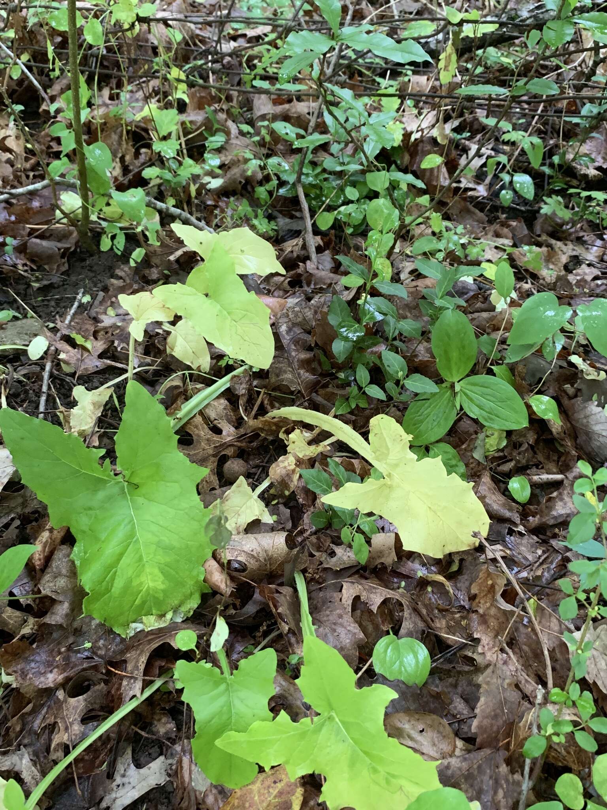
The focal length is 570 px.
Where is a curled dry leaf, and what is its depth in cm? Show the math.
Pixel: (260, 555)
Endpoints: (216, 555), (304, 555)
Span in pixels = 304 - 216 = 88 px
Real span ≈ 7.4 cm
Depth = focal length * real span / span in pixels = 570 * 7.4 / 88 = 47.9 cm
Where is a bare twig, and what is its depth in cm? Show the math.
Pixel: (53, 356)
Endpoints: (38, 417), (82, 289)
Span in pixels = sqrt((82 - 38)^2 + (417 - 289)^2) = 135 px
Real span ≈ 14.2 cm
Depth = focal length * real span / span in pixels = 570 * 14.2 / 135 = 60.0 cm
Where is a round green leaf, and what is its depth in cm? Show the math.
Pixel: (454, 345)
Endpoints: (451, 309), (456, 381)
Span in pixels = sqrt((456 - 451)^2 + (381 - 309)^2) = 72 px
Real span ≈ 6.5 cm
Depth = focal length * real span / span in pixels = 570 * 6.5 / 72 = 51.5 cm
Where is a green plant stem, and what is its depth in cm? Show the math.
Pixel: (204, 398)
Endpoints: (172, 424), (247, 365)
Span in pixels = sqrt((247 - 172)^2 + (424 - 365)^2) = 95 px
Real span ≈ 9.3 cm
Depth = focal length * real span / span in pixels = 570 * 9.3 / 95 = 55.8 cm
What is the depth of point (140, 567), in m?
0.42
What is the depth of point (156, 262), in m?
0.70
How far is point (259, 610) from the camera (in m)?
0.46
